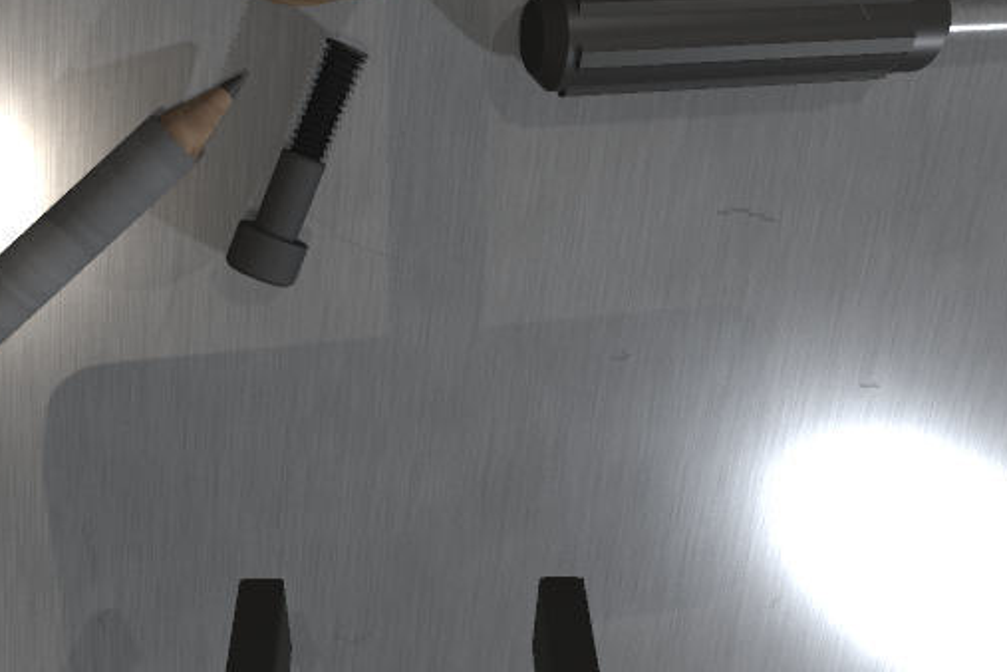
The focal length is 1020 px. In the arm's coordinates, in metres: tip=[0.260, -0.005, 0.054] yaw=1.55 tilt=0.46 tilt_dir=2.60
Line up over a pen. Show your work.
Pen: pixel (26, 275)
Going straight down, the gripper lands at: (322, 414)
Gap right in the image ≈ -0.048 m
Gap up in the image ≈ 0.032 m
Image right, in the arm's axes = (cos(yaw), sin(yaw)) = (cos(1.55), sin(1.55)) = (0.021, 1.000)
Image up, in the arm's axes = (-sin(yaw), cos(yaw)) = (-1.000, 0.021)
Move = gap right × image right + gap up × image up = -0.048 × (0.021, 1.000) + 0.032 × (-1.000, 0.021) = (-0.033, -0.047) m
Goal = tip + move = (0.260, -0.005) + (-0.033, -0.047) = (0.227, -0.052) m
Distance to move = √((-0.033)² + (-0.047)²) = 0.057 m
Lined up before moving (within 0.02 m)? 0.057 ≥ 0.02, so no
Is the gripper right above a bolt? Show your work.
Bolt: pixel (296, 177)
Going straight down, the gripper lands at: (322, 414)
Gap right in the image ≈ -0.004 m
Gap up in the image ≈ 0.046 m
Image right, in the arm's axes = (cos(yaw), sin(yaw)) = (cos(1.55), sin(1.55)) = (0.021, 1.000)
Image up, in the arm's axes = (-sin(yaw), cos(yaw)) = (-1.000, 0.021)
Move = gap right × image right + gap up × image up = -0.004 × (0.021, 1.000) + 0.046 × (-1.000, 0.021) = (-0.046, -0.003) m
Goal = tip + move = (0.260, -0.005) + (-0.046, -0.003) = (0.214, -0.008) m
Distance to move = √((-0.046)² + (-0.003)²) = 0.046 m
Lined up (within 0.02 m)? 0.046 ≥ 0.02, so no
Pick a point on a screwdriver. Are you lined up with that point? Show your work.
Screwdriver: pixel (747, 26)
Going straight down, the gripper lands at: (322, 414)
Gap right in the image ≈ 0.071 m
Gap up in the image ≈ 0.068 m
Image right, in the arm's axes = (cos(yaw), sin(yaw)) = (cos(1.55), sin(1.55)) = (0.021, 1.000)
Image up, in the arm's axes = (-sin(yaw), cos(yaw)) = (-1.000, 0.021)
Move = gap right × image right + gap up × image up = 0.071 × (0.021, 1.000) + 0.068 × (-1.000, 0.021) = (-0.067, 0.072) m
Goal = tip + move = (0.260, -0.005) + (-0.067, 0.072) = (0.193, 0.067) m
Distance to move = √((-0.067)² + 0.072²) = 0.098 m
Lined up (within 0.02 m)? 0.098 ≥ 0.02, so no
